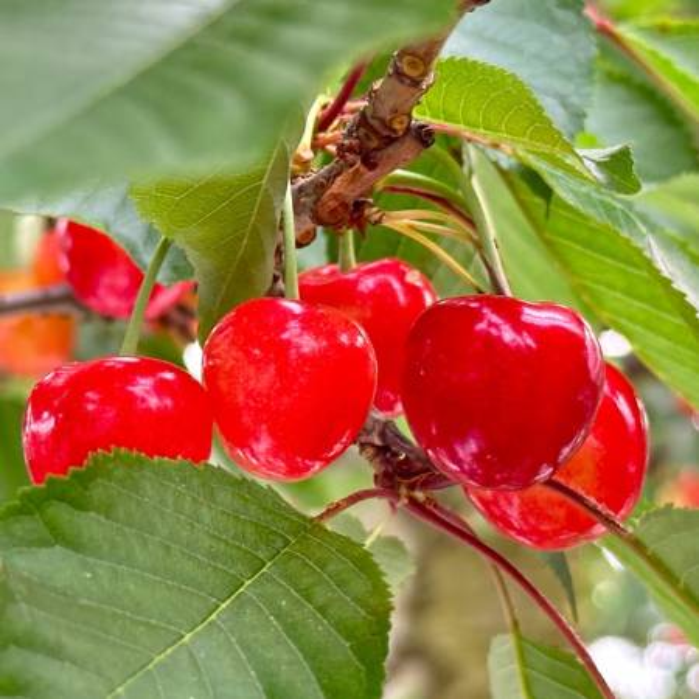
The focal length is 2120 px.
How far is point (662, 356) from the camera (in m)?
0.300
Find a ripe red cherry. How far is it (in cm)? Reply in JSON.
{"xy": [500, 389], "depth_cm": 25.2}
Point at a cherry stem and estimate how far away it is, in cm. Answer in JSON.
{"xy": [493, 247], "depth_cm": 27.0}
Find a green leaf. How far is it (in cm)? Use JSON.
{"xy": [222, 229], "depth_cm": 26.1}
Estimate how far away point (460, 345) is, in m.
0.253
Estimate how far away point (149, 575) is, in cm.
23.9
